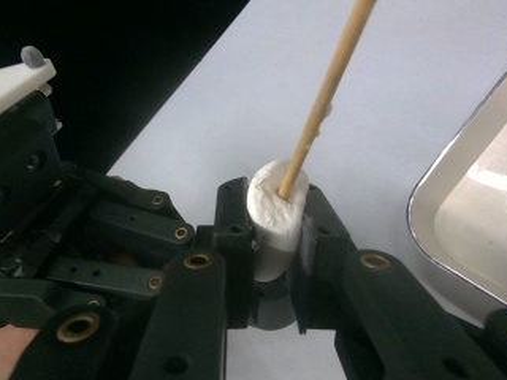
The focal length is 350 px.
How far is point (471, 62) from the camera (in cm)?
20.7
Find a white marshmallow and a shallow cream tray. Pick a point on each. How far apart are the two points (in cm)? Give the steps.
White marshmallow: pixel (276, 214), depth ≈ 9.0 cm
Shallow cream tray: pixel (488, 206), depth ≈ 16.5 cm
Difference across the image ≈ 11.3 cm
Depth difference = 16.5 − 9.0 = 7.5 cm
Total distance = √(difference across the image² + depth difference²) = √(11.3² + 7.5²) = 13.6 cm
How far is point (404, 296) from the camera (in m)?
0.06
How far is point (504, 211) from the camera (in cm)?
16.0
